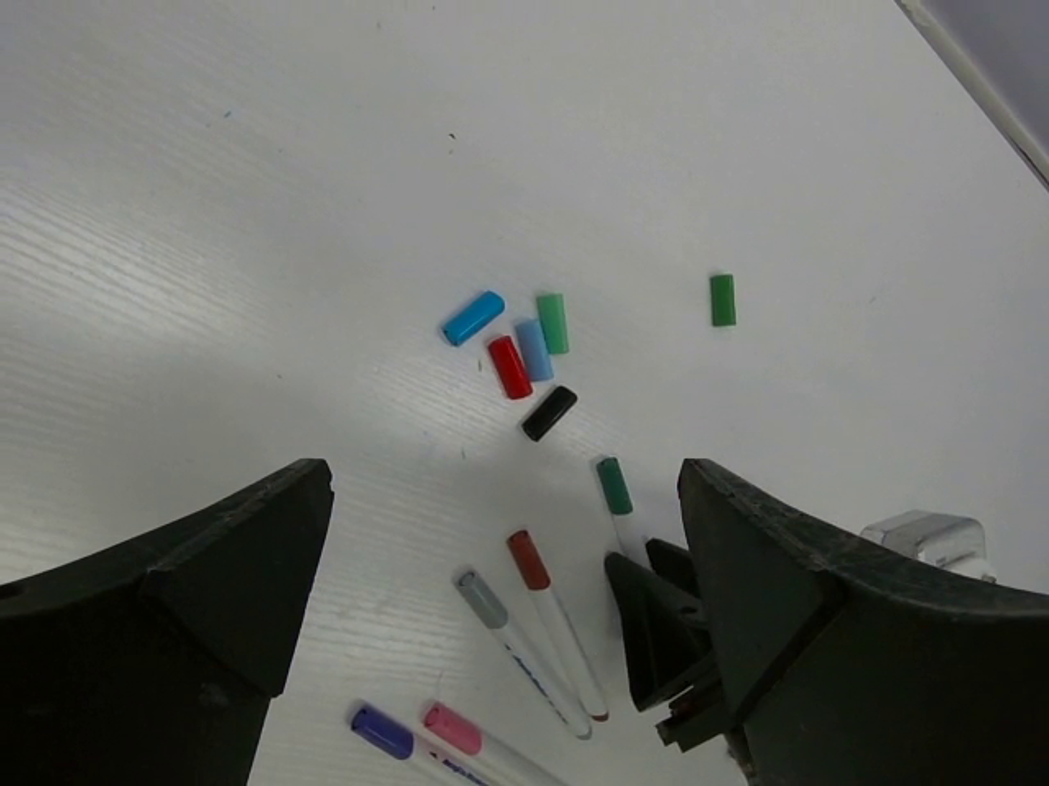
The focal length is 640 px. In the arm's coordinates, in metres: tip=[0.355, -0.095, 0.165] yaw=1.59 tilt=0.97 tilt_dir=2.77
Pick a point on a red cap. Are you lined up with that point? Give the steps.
Red cap: pixel (526, 555)
Going straight down, the gripper lands at: (351, 433)
Error right in the image: about 0.086 m
Error up in the image: about -0.065 m
Image right, in the arm's axes = (cos(yaw), sin(yaw)) = (cos(1.59), sin(1.59)) = (-0.019, 1.000)
Image up, in the arm's axes = (-sin(yaw), cos(yaw)) = (-1.000, -0.019)
Move = error right * image right + error up * image up = 0.086 * (-0.019, 1.000) + (-0.065) * (-1.000, -0.019) = (0.063, 0.087) m
Goal = tip + move = (0.355, -0.095) + (0.063, 0.087) = (0.418, -0.008) m
Distance to move = sqrt(0.063^2 + 0.087^2) = 0.107 m
Lined up (within 0.02 m)? 0.107 >= 0.02, so no
